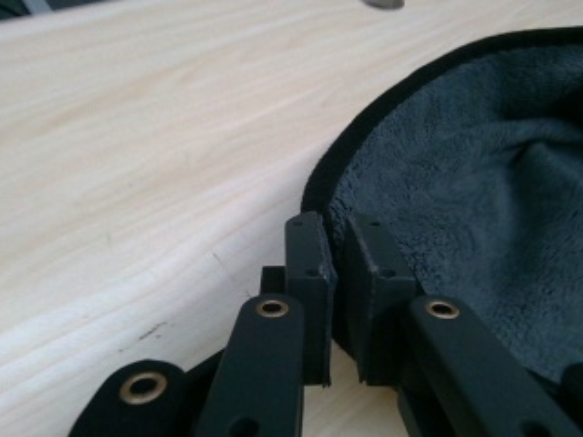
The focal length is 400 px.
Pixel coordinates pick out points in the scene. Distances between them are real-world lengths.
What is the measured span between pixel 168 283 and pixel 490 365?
6.10 inches

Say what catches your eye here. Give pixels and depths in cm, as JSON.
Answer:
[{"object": "cloth", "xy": [540, 210], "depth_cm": 21.1}]

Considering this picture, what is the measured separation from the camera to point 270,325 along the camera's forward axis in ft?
0.221

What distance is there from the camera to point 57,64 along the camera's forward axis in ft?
0.865

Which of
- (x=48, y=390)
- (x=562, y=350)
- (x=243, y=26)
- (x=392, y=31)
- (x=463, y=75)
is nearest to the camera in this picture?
(x=48, y=390)

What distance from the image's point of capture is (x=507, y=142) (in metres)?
0.227

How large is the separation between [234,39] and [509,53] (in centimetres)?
19.7

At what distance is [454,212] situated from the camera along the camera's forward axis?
0.205 m

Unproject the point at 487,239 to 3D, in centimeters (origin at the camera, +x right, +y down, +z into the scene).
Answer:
(10.1, 1.1, 20.1)

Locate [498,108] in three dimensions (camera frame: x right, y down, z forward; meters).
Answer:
(0.116, -0.062, 0.220)

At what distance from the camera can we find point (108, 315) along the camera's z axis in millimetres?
173

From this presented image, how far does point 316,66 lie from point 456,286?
198mm

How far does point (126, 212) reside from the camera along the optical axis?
8.03 inches

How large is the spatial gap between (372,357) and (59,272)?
159 millimetres

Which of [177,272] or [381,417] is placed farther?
[177,272]

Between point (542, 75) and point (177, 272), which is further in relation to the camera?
point (542, 75)

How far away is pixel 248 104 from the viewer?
0.869 feet

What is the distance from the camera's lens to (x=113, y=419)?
0.168 feet
